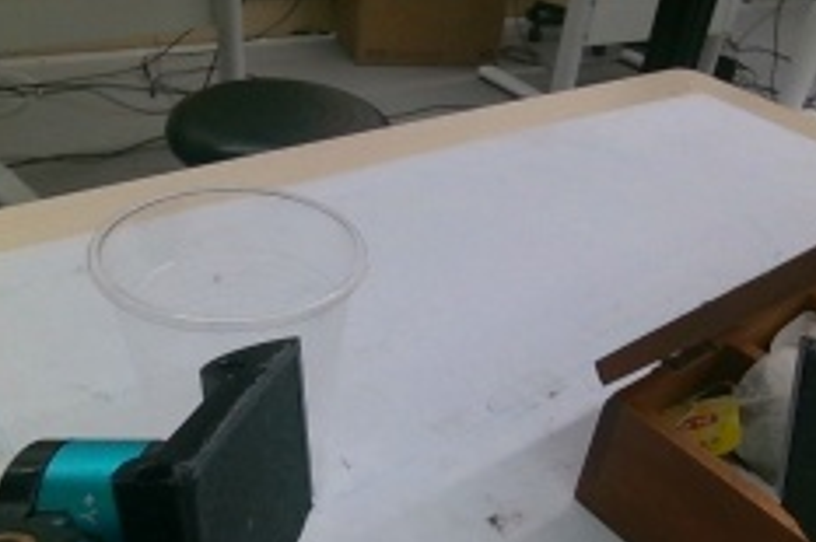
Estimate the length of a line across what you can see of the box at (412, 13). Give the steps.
Real span: about 55.9 cm
Edge pixels: (337, 13), (502, 13)
Span in pixels = 502 - 337 = 165 px
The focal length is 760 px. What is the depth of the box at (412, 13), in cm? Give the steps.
Depth = focal length * real span / span in pixels = 760 * 55.9 / 165 = 257.5 cm
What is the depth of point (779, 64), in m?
2.90
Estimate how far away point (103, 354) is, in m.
0.30
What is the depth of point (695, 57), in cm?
149.3
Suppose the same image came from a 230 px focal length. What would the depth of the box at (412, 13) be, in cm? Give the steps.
Depth = focal length * real span / span in pixels = 230 * 55.9 / 165 = 77.9 cm
